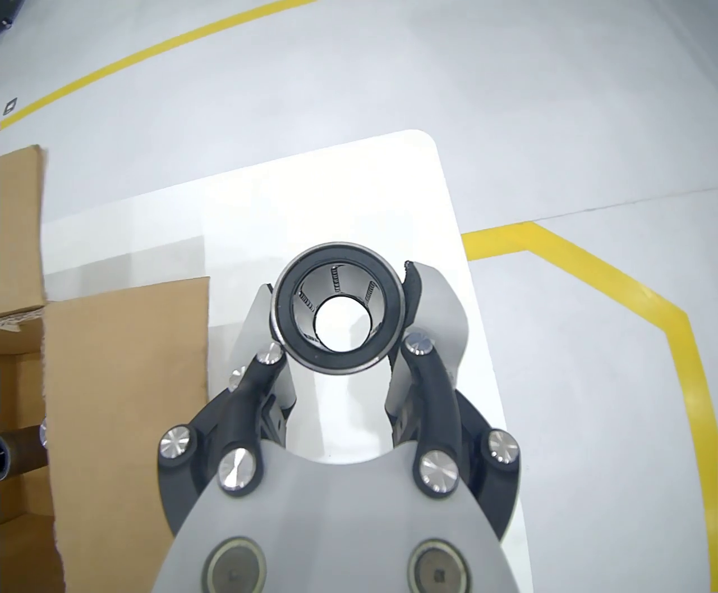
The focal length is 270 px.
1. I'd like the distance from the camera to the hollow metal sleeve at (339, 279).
Approx. 0.115 metres.
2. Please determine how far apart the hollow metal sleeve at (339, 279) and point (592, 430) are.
Approx. 1.032 metres.
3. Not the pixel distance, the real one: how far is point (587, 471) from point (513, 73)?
Approx. 1.498 metres.
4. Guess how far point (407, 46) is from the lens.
Approx. 1.174 metres.
